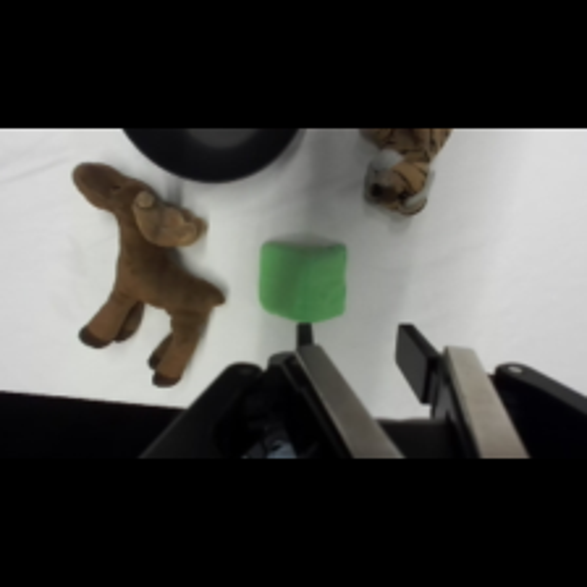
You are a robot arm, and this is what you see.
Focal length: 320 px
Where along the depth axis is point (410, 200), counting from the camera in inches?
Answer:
Approximately 12.2 inches
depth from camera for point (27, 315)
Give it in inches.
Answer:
Approximately 14.7 inches
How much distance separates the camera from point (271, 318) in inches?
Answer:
Approximately 15.2 inches
